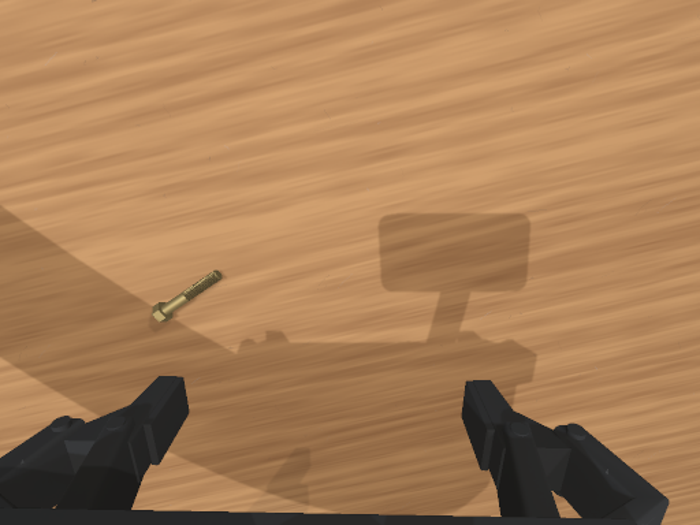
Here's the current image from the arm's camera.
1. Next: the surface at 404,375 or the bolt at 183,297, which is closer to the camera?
bolt at 183,297
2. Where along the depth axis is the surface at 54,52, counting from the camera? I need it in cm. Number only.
16.4
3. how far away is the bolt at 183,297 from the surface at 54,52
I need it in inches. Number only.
4.8
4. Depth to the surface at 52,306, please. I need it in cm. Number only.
20.2
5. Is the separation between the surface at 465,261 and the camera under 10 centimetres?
Nope
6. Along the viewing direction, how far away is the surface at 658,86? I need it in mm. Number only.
178
